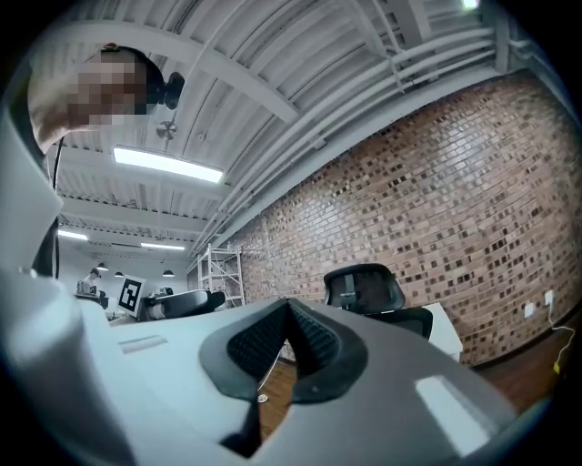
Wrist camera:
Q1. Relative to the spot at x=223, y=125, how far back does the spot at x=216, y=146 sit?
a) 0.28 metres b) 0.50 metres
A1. a

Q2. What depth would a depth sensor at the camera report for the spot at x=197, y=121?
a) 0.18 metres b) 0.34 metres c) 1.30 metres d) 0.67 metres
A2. c

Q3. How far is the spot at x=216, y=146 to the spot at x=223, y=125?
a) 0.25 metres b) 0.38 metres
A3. b

